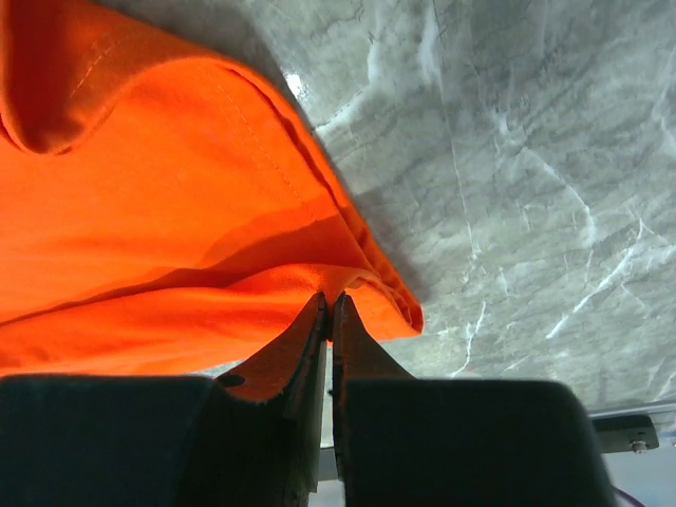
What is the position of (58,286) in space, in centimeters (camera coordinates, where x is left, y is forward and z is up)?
(15.0, 21.4, -1.8)

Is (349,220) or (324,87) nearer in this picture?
(324,87)

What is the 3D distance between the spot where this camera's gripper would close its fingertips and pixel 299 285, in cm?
3.1

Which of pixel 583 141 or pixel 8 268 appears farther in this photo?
pixel 8 268

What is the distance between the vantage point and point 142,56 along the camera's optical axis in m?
0.10

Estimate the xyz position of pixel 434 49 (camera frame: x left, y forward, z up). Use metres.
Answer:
(-0.024, 0.115, 0.056)

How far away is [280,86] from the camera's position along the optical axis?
0.12 meters

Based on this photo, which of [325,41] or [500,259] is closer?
[325,41]

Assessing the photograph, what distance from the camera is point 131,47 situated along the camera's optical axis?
3.96 inches

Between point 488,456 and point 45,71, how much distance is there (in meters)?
0.12

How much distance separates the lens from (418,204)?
0.527 feet

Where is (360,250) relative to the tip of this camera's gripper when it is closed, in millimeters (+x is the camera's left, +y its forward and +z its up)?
(-11, 24, 19)

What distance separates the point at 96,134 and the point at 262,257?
3.12 inches

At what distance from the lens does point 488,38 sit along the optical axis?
0.367ft

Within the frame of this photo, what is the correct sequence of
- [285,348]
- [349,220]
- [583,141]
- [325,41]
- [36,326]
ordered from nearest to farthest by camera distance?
[285,348] → [325,41] → [583,141] → [349,220] → [36,326]

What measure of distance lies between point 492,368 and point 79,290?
0.25m

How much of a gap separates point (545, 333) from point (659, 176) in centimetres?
11.4

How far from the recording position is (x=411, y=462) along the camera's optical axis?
0.098 feet

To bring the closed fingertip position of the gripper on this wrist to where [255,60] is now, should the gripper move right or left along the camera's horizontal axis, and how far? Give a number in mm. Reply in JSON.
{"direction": "left", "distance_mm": 21}

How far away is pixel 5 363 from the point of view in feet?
0.87

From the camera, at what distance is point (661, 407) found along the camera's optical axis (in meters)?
0.31

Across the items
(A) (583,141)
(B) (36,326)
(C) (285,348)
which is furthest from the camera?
(B) (36,326)

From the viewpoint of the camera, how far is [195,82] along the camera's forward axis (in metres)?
0.12

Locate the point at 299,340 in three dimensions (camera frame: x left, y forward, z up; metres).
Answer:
(0.011, 0.099, -0.021)

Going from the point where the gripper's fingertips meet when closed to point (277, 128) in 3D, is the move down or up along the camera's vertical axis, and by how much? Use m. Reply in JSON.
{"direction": "up", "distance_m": 0.059}

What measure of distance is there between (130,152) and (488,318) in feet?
0.61

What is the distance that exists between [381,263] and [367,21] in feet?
0.32
